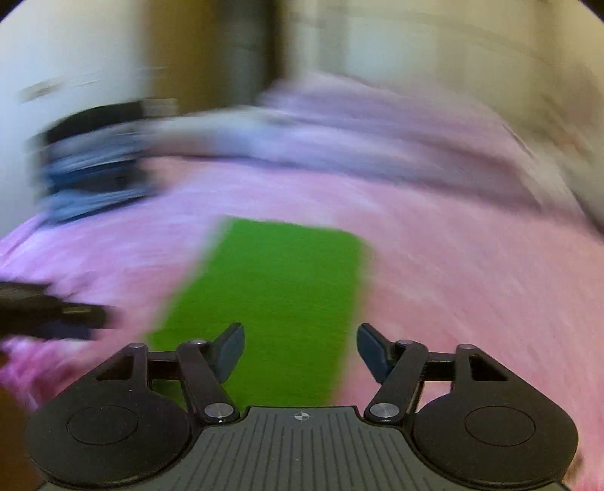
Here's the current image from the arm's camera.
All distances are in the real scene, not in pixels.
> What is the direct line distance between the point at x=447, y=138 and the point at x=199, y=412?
In the real scene, the point at x=447, y=138 and the point at x=199, y=412 are separated by 0.72 meters, point to point.
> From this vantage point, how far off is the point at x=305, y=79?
In camera coordinates, the point at x=305, y=79 has a depth of 0.69 meters.
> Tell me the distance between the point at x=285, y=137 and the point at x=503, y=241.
The distance of the point at x=285, y=137 from the point at x=503, y=241 is about 0.58 meters.
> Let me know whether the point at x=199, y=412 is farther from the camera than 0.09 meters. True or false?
False.
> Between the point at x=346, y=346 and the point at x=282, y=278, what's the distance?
The actual distance between the point at x=346, y=346 and the point at x=282, y=278 is close to 0.11 meters.
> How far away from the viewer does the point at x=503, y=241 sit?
The point at x=503, y=241 lies at roughly 0.47 meters from the camera.
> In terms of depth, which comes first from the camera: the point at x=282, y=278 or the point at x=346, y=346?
Checking the point at x=282, y=278 against the point at x=346, y=346, the one with less depth is the point at x=346, y=346.
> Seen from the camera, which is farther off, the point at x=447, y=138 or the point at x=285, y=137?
Comparing the point at x=447, y=138 with the point at x=285, y=137, the object at greater depth is the point at x=285, y=137.
